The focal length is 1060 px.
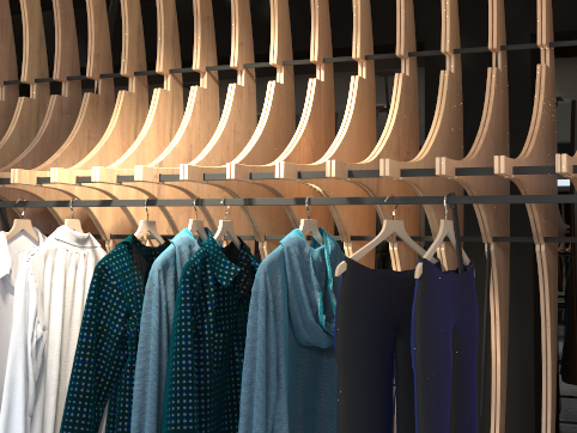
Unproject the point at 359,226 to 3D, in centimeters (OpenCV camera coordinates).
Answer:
(28, 4, 423)

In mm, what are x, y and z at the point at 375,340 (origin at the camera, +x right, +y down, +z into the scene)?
(273, 390, 3403)

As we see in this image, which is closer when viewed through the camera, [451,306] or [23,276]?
[451,306]

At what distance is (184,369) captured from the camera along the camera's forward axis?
3.40m

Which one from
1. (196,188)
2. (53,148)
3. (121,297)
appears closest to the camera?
(121,297)

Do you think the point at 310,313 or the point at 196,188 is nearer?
the point at 310,313

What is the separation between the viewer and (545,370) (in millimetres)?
3932

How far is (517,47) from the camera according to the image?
4063 millimetres

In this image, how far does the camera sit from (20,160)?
4.58 m

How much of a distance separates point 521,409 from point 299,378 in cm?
251

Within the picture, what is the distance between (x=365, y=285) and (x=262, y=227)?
94 centimetres

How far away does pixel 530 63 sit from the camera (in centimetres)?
586

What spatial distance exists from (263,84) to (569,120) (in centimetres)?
197

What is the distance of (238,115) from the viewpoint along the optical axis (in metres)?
4.48

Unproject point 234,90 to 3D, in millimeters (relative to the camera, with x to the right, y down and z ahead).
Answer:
(-229, -532, 4439)

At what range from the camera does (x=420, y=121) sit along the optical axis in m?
6.50

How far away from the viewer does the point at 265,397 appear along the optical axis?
3350 mm

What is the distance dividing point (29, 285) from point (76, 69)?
1.53 meters

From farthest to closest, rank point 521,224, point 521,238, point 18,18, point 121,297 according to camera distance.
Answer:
1. point 18,18
2. point 521,224
3. point 521,238
4. point 121,297

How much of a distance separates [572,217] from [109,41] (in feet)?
9.40

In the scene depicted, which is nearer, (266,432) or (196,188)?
(266,432)

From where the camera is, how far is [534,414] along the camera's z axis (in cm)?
578

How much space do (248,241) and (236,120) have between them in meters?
0.52
